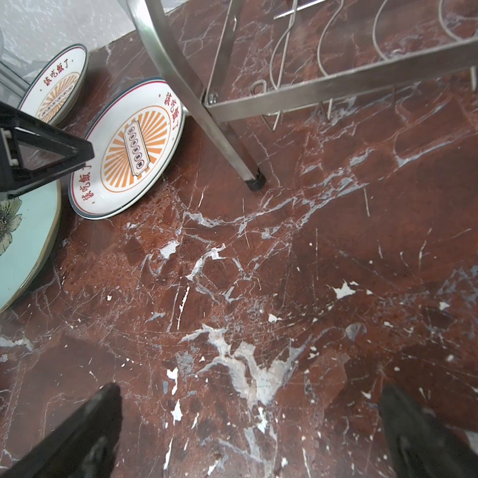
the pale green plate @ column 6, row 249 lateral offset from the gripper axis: 33.9cm to the left.
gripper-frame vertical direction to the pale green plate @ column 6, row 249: Down.
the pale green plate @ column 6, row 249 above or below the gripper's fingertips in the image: Above.
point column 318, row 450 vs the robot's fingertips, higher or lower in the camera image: Lower.
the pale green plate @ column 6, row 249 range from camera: 37.5cm.
